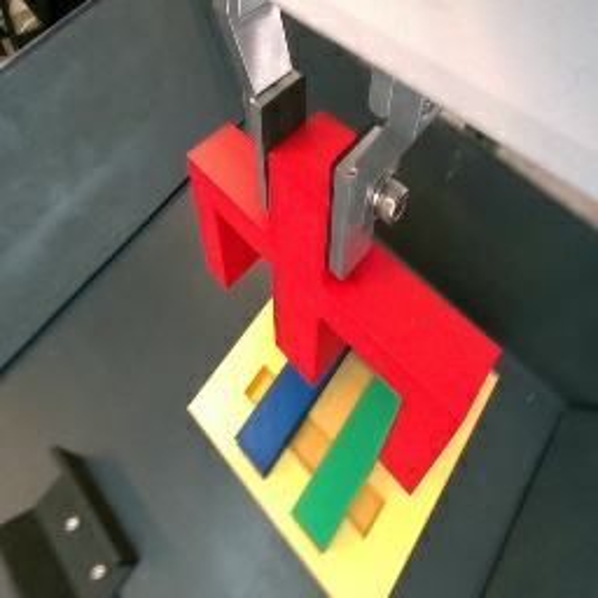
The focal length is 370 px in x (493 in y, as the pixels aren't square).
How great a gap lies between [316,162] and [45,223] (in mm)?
479

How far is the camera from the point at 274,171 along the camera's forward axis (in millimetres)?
132

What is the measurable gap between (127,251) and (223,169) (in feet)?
1.31

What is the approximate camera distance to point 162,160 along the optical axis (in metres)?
0.54

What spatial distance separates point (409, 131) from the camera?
10.2cm

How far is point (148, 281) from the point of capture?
0.50 m

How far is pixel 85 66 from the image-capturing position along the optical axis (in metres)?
0.48

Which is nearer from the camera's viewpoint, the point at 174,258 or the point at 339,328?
the point at 339,328

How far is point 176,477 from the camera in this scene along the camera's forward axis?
409 millimetres

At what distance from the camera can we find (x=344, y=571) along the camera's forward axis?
0.32m

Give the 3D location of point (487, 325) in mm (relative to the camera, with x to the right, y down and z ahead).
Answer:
(240, 25, 447)

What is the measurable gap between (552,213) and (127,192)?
50.9cm

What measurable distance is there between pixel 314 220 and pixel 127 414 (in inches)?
15.48

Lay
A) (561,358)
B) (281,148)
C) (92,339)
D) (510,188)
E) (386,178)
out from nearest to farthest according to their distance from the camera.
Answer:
(386,178)
(281,148)
(510,188)
(561,358)
(92,339)

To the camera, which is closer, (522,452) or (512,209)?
(512,209)

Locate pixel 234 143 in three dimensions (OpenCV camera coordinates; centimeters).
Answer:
(-2.9, -5.8, 18.1)

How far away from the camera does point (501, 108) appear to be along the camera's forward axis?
2.41 inches

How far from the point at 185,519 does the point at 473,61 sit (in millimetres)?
420

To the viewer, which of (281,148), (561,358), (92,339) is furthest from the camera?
(92,339)

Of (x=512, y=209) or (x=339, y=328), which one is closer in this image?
(x=339, y=328)

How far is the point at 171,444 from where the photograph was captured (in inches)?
16.61

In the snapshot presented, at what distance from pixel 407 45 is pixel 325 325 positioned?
0.11 meters

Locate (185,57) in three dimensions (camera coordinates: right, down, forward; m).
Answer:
(-0.160, -0.272, 0.542)
